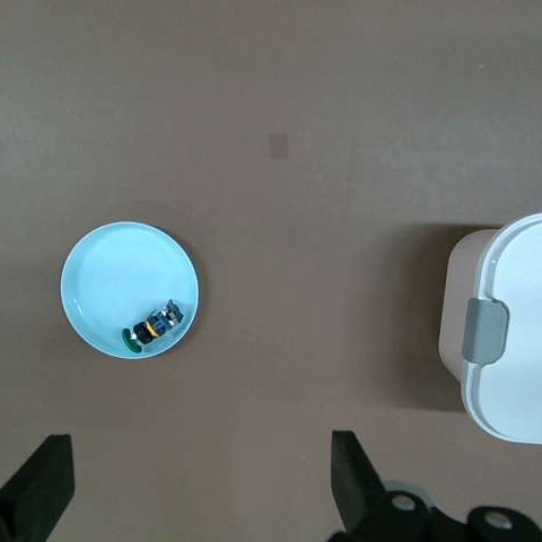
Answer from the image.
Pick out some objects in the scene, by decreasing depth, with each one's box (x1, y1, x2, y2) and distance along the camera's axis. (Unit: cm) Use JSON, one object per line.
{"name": "light blue plate", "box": [61, 222, 199, 359], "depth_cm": 60.2}
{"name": "small toy figure", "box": [122, 300, 183, 353], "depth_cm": 57.8}

